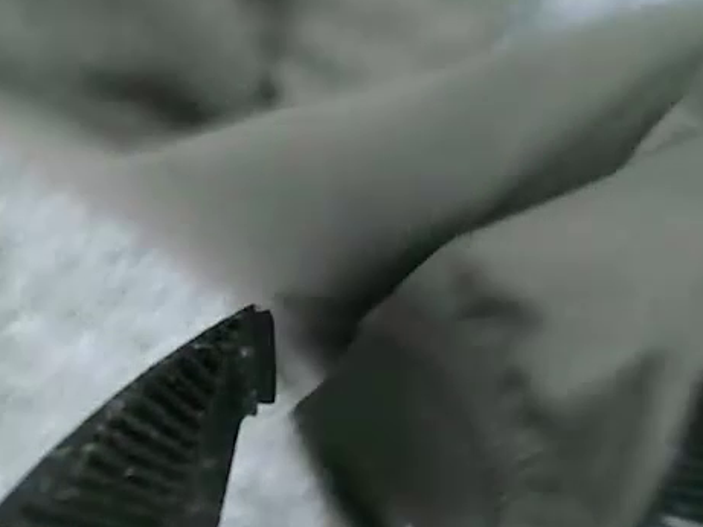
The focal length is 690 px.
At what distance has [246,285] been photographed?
0.152 m

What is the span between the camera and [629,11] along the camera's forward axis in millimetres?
124

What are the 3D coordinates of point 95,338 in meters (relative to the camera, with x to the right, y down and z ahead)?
(-0.063, 0.019, 0.168)

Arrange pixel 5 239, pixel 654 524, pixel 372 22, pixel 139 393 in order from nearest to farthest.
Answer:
pixel 654 524 < pixel 139 393 < pixel 372 22 < pixel 5 239

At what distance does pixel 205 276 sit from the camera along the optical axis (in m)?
0.153

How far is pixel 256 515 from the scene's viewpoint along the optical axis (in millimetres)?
198

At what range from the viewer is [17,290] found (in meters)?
0.161

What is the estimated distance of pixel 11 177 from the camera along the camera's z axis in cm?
14.6

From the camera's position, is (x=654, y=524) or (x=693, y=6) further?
(x=693, y=6)

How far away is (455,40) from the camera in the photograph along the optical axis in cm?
12.6

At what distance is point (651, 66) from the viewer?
12.5 centimetres

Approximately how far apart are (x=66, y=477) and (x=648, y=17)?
119 millimetres

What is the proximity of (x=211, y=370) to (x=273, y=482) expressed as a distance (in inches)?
3.43

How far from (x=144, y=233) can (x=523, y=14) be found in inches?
3.46

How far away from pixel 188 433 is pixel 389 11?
3.18 inches

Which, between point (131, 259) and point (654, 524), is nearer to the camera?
point (654, 524)

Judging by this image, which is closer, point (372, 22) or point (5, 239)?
point (372, 22)

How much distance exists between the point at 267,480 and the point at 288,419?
0.025 m

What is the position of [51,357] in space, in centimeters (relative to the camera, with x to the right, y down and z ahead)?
(-7.5, 2.4, 17.1)

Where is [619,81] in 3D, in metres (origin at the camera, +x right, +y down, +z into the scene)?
(0.048, -0.033, 0.127)

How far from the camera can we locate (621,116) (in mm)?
131

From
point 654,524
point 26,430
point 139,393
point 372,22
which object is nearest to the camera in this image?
point 654,524
